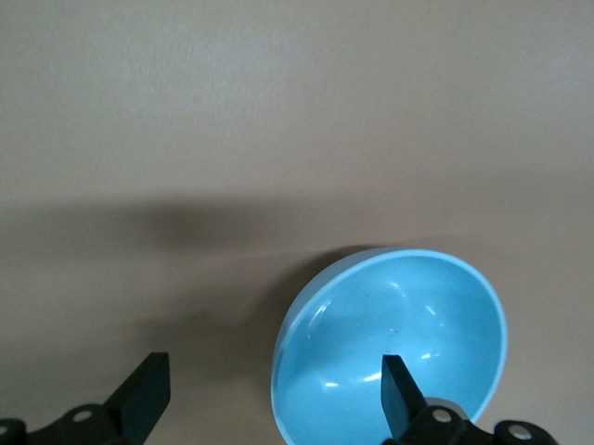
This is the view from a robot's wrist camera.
> How far do I shift left or right to line up with the blue bowl at (421, 306) in metres?
right by 0.09 m
> How much distance separates the camera from the blue bowl at (421, 306) in metres?
around 0.23 m
